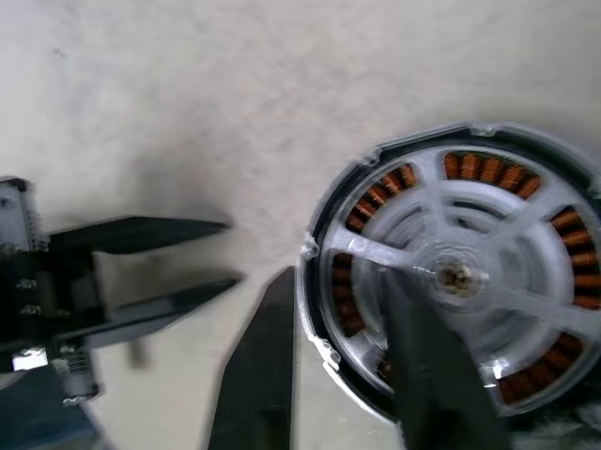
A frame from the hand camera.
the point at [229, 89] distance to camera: 173 mm
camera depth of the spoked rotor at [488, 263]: 93 mm
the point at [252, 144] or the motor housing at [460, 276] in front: The motor housing at [460, 276]
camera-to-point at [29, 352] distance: 128 mm
